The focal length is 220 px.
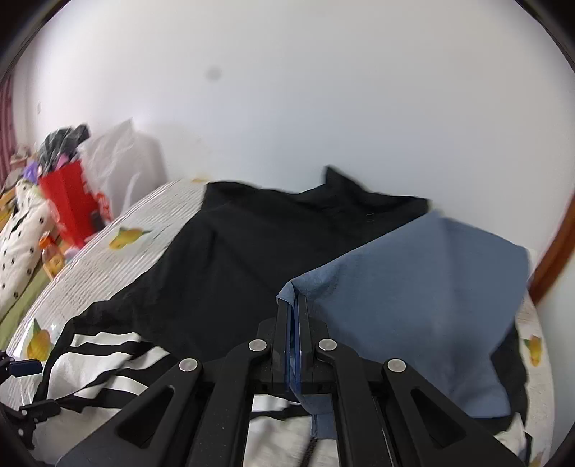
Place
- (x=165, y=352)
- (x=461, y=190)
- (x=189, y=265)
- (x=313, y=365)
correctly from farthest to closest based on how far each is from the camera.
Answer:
(x=461, y=190) → (x=189, y=265) → (x=165, y=352) → (x=313, y=365)

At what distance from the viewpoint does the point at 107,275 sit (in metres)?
0.231

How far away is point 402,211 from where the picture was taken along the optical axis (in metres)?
0.353

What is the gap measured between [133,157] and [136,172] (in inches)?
1.59

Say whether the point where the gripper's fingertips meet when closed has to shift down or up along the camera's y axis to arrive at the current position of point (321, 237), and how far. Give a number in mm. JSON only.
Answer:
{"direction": "up", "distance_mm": 47}

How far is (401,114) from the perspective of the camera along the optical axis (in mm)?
280

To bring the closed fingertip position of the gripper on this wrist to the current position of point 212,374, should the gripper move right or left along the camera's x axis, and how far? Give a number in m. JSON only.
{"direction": "left", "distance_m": 0.027}

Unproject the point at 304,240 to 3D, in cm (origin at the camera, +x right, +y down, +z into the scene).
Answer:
(1.8, -0.7, 31.9)

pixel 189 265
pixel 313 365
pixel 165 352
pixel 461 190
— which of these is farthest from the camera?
pixel 461 190

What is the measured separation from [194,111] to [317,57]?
0.884ft

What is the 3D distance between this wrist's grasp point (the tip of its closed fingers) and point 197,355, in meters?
0.128

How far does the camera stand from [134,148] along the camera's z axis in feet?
1.302

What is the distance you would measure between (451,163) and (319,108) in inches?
9.72

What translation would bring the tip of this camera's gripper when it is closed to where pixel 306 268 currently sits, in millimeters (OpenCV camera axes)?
(16, -7, 153)

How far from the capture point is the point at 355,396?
4.9cm

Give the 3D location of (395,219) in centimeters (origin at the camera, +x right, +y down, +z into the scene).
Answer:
(17.8, -4.5, 35.6)

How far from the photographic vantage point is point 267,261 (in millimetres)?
280

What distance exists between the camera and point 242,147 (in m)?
0.398

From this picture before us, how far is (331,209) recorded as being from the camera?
0.358 meters

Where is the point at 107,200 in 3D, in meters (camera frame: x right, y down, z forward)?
(-0.477, -0.115, 0.418)

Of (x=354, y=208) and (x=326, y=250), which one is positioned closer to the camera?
(x=326, y=250)

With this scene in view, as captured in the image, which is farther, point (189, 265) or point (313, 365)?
point (189, 265)

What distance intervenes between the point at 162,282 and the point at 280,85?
350 mm

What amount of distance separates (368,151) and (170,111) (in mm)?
434

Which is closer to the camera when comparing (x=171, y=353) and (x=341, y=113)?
(x=171, y=353)

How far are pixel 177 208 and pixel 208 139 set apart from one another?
165 mm

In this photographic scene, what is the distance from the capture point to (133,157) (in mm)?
408
